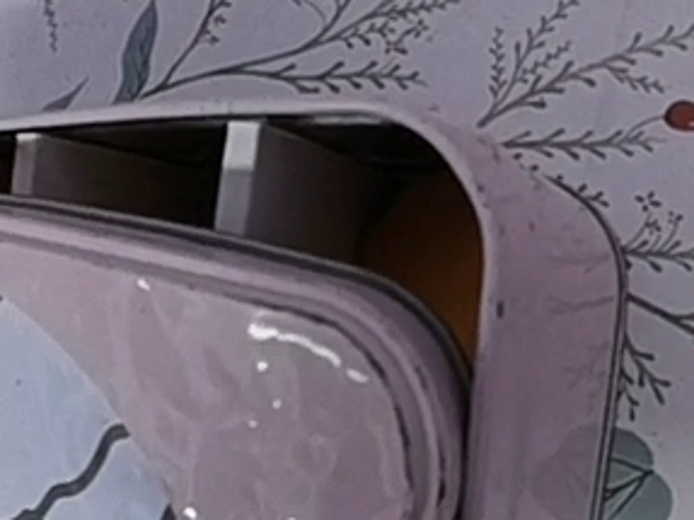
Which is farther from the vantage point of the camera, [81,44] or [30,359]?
[81,44]

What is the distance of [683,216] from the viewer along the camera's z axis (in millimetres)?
128

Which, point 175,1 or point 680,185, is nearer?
point 680,185

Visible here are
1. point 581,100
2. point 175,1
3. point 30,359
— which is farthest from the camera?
point 175,1

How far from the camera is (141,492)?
0.098 meters

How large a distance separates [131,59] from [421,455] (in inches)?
5.88

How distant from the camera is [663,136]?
131mm

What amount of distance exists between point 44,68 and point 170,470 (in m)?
0.157

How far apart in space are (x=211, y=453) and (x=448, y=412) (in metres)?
0.029

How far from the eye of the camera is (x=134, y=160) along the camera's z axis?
14.3 cm

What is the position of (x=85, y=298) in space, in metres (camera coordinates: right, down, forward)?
(-0.034, 0.004, 0.104)

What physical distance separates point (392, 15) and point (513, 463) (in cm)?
10.2

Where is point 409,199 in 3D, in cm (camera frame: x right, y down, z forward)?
(1.0, -1.0, 13.4)

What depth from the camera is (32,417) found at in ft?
0.357

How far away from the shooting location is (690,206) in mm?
127

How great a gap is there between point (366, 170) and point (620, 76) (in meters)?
0.047

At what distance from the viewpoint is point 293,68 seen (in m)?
0.171

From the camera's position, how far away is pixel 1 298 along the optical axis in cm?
11.3

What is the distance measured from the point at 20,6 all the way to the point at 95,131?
0.126m

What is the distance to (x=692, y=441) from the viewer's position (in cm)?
12.3

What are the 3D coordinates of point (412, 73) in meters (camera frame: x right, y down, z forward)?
(0.012, -0.036, 0.156)

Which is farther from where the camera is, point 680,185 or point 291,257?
point 680,185

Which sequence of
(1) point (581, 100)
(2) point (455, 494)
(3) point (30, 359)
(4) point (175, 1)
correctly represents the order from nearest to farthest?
(2) point (455, 494) < (3) point (30, 359) < (1) point (581, 100) < (4) point (175, 1)
